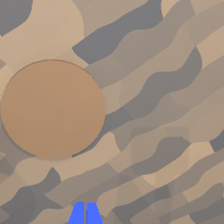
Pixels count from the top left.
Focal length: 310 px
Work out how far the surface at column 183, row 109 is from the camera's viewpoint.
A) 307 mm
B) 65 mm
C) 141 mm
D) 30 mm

A

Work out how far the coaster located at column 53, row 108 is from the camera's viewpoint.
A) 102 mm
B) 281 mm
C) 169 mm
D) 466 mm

B

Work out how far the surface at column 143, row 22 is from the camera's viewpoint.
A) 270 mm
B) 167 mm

A

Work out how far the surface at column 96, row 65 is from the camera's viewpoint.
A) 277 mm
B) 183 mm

A

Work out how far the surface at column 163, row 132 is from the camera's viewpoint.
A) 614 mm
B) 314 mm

B

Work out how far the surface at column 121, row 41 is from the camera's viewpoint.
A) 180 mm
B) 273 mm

B

